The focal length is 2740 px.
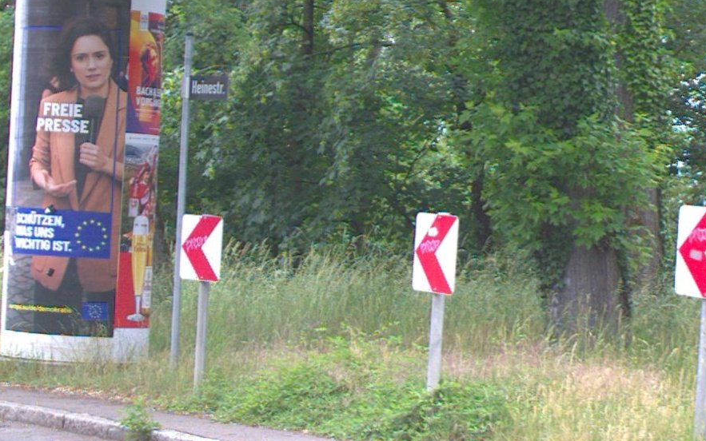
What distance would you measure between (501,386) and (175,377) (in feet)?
17.8

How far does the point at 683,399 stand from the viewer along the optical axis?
52.9 feet

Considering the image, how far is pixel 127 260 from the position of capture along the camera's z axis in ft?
80.9

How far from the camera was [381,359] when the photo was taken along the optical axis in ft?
63.0

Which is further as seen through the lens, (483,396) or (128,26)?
(128,26)

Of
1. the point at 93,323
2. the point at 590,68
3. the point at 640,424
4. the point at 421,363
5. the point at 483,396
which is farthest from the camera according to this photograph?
the point at 93,323

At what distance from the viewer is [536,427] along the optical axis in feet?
54.9

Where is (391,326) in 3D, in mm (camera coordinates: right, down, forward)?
(306, 846, 22019)

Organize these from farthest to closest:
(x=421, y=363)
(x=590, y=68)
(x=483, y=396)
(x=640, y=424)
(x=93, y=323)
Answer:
(x=93, y=323), (x=590, y=68), (x=421, y=363), (x=483, y=396), (x=640, y=424)

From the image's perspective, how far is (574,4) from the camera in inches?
876

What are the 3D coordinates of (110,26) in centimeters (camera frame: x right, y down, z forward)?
(-216, -172, 2456)

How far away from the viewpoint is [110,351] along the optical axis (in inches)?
967

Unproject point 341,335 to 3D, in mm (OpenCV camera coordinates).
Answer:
(-100, 952, 22800)

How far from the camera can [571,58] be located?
22.3 m

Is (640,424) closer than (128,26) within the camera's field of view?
Yes

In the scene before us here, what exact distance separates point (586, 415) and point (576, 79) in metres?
6.48

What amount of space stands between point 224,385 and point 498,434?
430 cm

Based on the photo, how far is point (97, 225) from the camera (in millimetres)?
24586

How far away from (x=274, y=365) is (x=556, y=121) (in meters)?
3.21

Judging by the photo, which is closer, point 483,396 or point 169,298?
point 483,396

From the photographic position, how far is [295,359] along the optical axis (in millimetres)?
20267

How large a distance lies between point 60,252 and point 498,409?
841 cm

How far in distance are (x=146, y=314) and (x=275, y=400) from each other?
5547 mm
